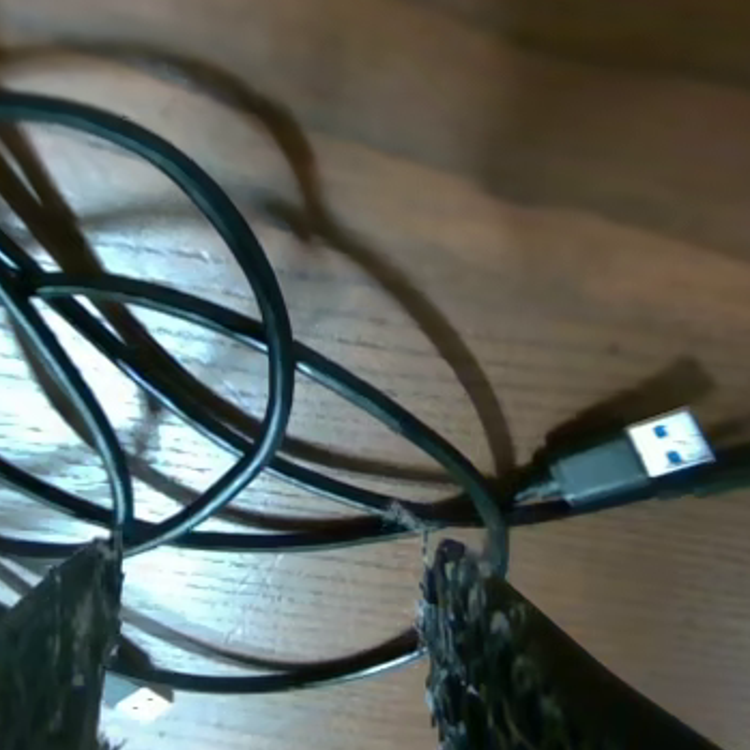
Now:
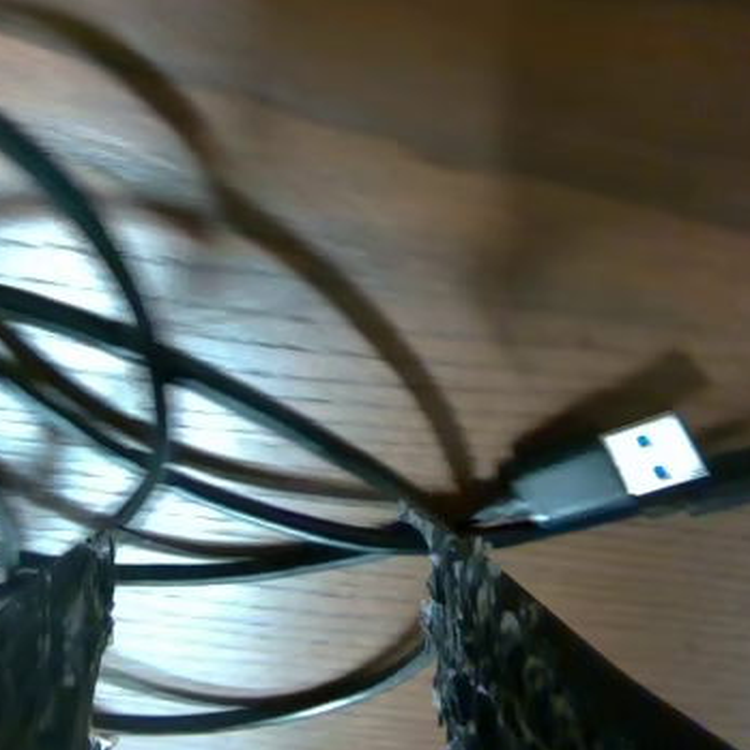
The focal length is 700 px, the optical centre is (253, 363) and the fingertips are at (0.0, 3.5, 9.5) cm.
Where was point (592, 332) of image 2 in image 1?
[618, 340]
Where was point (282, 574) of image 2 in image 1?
[339, 546]
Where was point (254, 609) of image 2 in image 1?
[310, 577]
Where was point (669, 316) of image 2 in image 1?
[681, 329]
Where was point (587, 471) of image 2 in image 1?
[613, 456]
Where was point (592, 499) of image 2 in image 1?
[615, 481]
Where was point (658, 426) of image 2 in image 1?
[673, 419]
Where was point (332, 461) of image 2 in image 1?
[396, 445]
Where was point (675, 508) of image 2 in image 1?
[683, 491]
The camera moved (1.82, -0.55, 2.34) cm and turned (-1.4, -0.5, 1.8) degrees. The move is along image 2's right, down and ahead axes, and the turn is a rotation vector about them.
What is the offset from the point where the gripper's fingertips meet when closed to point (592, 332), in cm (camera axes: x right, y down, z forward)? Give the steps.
Same point in image 1: (618, 340)
Lens distortion: small
Without the rotation = (618, 340) rotated by (1.4, 0.5, -1.8) degrees = (625, 311)
Parallax in x = 625 - 592 = 33 px
Pixels from centre = 625 - 253 = 372 px
Depth = (focal length · move right - pixels from centre · move ahead) / parallax = (700 · 1.82 - 372 · 2.34) / 33 = (1274 - 870.48) / 33 = 403.52 / 33 = 12.2 cm
Right of the camera = (x - centre x) · depth / focal length = (592 - 253) · 12.2 / 700 = 5.9 cm
Down from the camera = (y - centre y) · depth / focal length = (332 - 363) · 12.2 / 700 = -0.5 cm
From the fingertips = (right, down, depth) - fingertips = (5.9, -0.5, 12.2) - (0.0, 3.5, 9.5) = (5.9, -4.0, 2.7) cm
Between the fingers? no
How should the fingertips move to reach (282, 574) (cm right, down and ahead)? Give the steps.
Same point in image 1: (339, 546)
Lens distortion: small
Without the rotation = (339, 546) rotated by (1.4, 0.5, -1.8) degrees = (350, 525)
Parallax in x = 350 - 282 = 68 px
Pixels from centre = 350 - 253 = 97 px
Depth = (focal length · move right - pixels from centre · move ahead) / parallax = (700 · 1.82 - 97 · 2.34) / 68 = (1274 - 226.98) / 68 = 1047.02 / 68 = 15.4 cm
Right of the camera = (x - centre x) · depth / focal length = (282 - 253) · 15.4 / 700 = 0.6 cm
Down from the camera = (y - centre y) · depth / focal length = (574 - 363) · 15.4 / 700 = 4.6 cm
From the fingertips = (right, down, depth) - fingertips = (0.6, 4.6, 15.4) - (0.0, 3.5, 9.5) = (0.6, 1.1, 5.9) cm
Between the fingers? no
